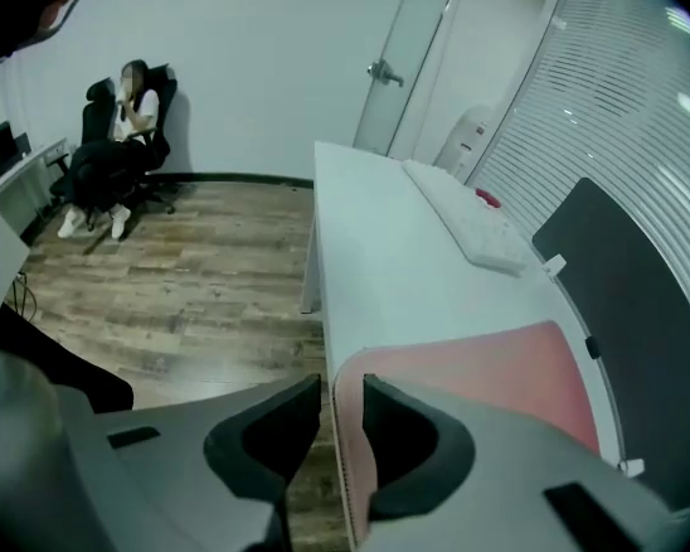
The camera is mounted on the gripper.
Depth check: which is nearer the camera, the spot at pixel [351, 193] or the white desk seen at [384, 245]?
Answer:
Looks like the white desk seen at [384, 245].
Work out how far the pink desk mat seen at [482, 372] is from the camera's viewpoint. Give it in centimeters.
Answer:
12.9 centimeters, roughly.
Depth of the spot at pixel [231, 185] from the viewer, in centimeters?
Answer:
Approximately 147.6 centimeters.
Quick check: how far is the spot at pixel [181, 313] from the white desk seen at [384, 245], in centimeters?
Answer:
My estimate is 98.1 centimeters.
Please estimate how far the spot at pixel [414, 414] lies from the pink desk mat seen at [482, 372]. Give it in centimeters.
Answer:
About 11.8 centimeters, straight-line.
